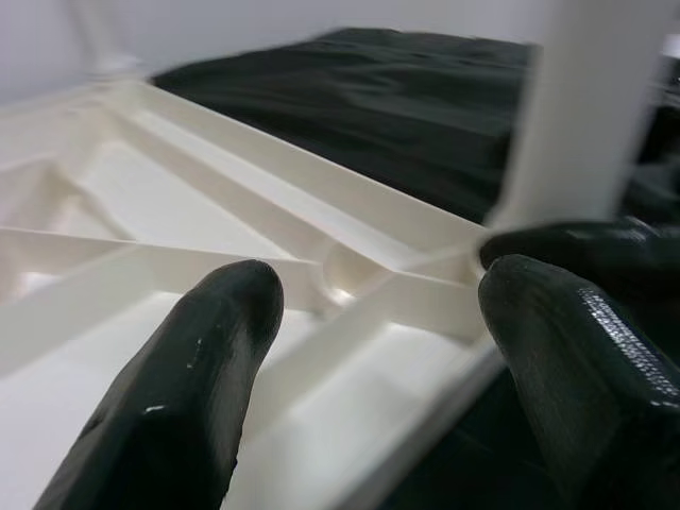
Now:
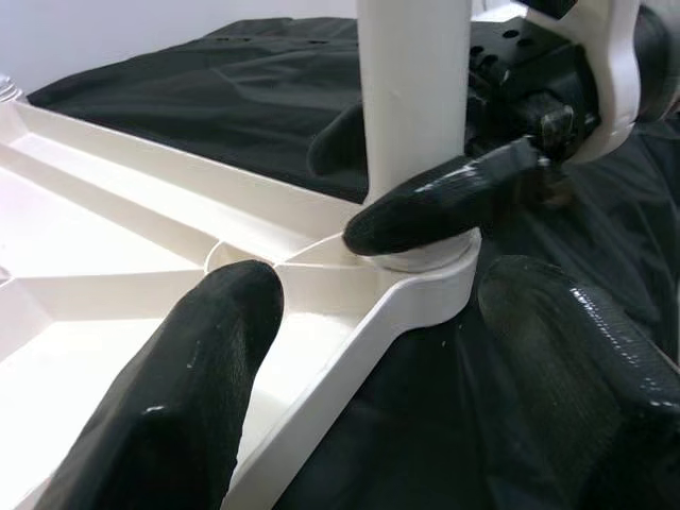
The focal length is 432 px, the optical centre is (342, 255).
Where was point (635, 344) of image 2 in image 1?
on the gripper
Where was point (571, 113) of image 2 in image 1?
out of view
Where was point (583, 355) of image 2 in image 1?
on the gripper
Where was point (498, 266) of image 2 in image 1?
on the gripper
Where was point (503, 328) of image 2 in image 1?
on the gripper
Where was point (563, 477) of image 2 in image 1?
on the gripper
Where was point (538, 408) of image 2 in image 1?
on the gripper
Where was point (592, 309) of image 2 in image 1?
on the gripper
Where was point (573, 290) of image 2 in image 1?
on the gripper
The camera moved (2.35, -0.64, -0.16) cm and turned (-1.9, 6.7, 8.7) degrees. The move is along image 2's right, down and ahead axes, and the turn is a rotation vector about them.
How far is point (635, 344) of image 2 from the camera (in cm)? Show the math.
Same point in image 1: it moves with the camera, so can't triangulate
Estimated depth ≈ 6.1 cm
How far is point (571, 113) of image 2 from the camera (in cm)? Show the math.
Same point in image 1: out of view, so can't triangulate
Estimated depth ≈ 14.7 cm
